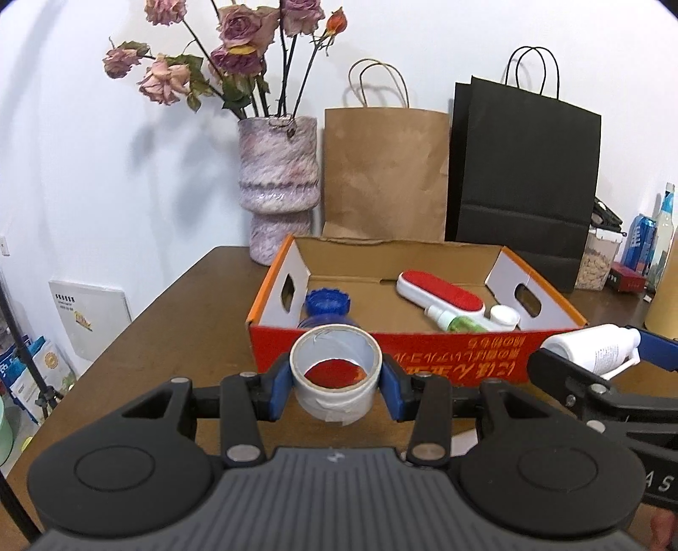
Point to a red lint brush. -> column 440, row 292
Locate the orange cardboard box with one point. -> column 423, row 360
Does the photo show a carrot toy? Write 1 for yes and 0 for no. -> 0
How distant is the table at column 182, row 321 from the point at column 540, row 134? I need it in centimetres. No need to be exact. Tell me briefly. -> Best guess: 58 cm.
